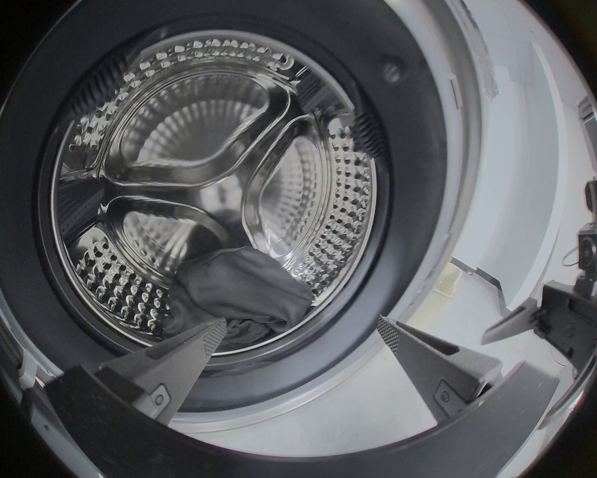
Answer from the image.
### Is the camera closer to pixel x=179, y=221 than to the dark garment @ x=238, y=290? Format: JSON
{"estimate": false}

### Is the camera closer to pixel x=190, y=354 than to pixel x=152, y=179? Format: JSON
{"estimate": true}

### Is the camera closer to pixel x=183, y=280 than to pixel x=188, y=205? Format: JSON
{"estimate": true}

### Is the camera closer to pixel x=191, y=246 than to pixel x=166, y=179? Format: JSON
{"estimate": false}

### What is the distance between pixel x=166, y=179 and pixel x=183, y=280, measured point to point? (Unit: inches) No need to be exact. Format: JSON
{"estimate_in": 7}

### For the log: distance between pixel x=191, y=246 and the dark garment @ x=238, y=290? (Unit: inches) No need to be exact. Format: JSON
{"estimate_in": 7}

